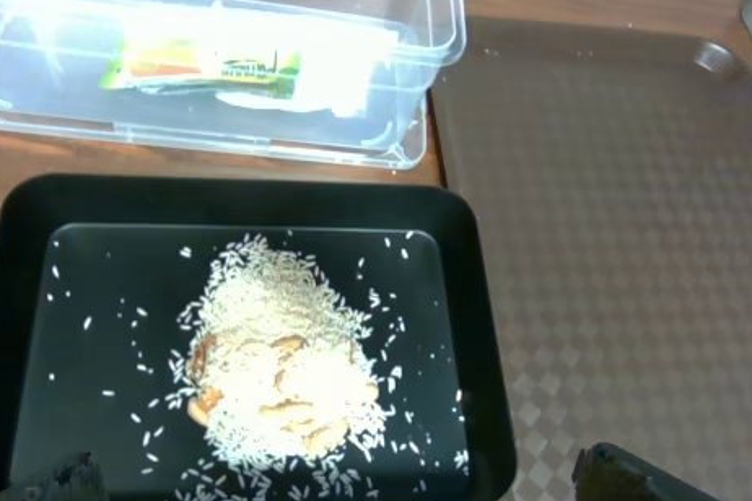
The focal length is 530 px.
Operator: Give the distance from the end effector fingertips to the brown tray at pixel (669, 274).
Robot: Approximately 0.372 m
Operator: Which way should the end effector shift to line up with the black tray at pixel (106, 228), left or right?
Robot: Left
Operator: If the end effector travels 0.1 m straight along where it's pointed, does it stop short of the black tray at pixel (106, 228)? (Y/N)
Robot: Y
